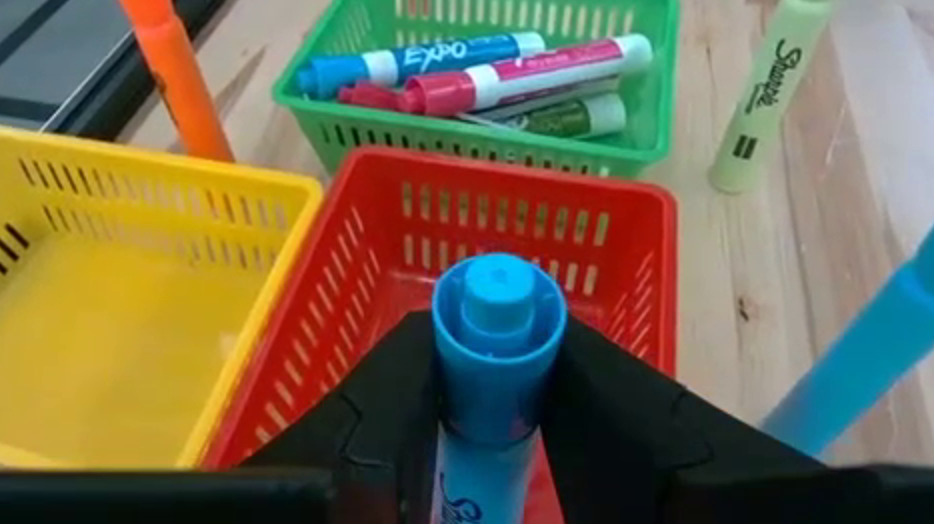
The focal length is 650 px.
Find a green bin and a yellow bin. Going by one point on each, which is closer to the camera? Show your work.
Green bin: pixel (403, 5), depth ≈ 32.8 cm
Yellow bin: pixel (25, 321), depth ≈ 25.5 cm
Depths: 25.5 < 32.8
Closer to the camera: yellow bin
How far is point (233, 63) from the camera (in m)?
0.367
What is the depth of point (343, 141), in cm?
26.7
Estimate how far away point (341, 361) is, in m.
0.226
